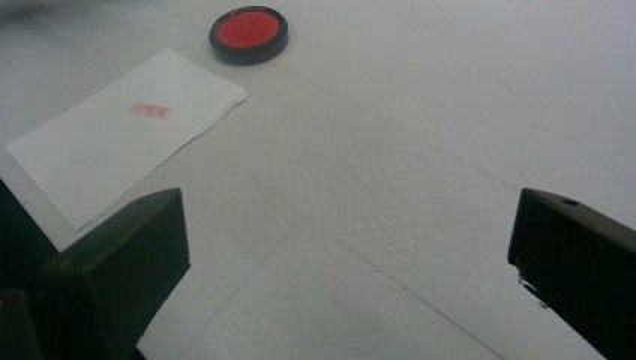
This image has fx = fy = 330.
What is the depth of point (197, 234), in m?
0.20
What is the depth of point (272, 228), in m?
0.19
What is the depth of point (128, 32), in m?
0.31
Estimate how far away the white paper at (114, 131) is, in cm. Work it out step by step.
Actual size: about 14.5 cm
Edges: (42, 189), (197, 66)
Apparent size = sqrt((197 - 42)^2 + (189 - 66)^2) = 198 px
Distance from the camera = focal length * actual size / apparent size = 330 * 14.5 / 198 = 24.2 cm
